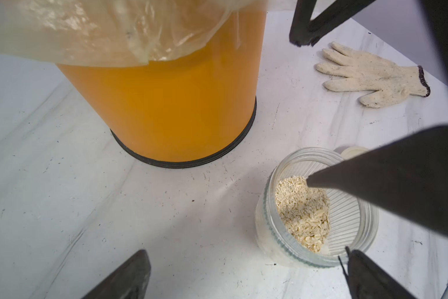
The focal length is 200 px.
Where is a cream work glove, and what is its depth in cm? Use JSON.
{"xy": [370, 72], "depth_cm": 39.6}
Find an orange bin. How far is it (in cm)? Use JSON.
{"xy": [177, 109], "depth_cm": 18.1}
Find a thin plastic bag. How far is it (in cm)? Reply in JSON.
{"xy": [79, 21], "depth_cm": 7.9}
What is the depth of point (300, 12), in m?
0.120
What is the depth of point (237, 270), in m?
0.228
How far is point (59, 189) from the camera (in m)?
0.248
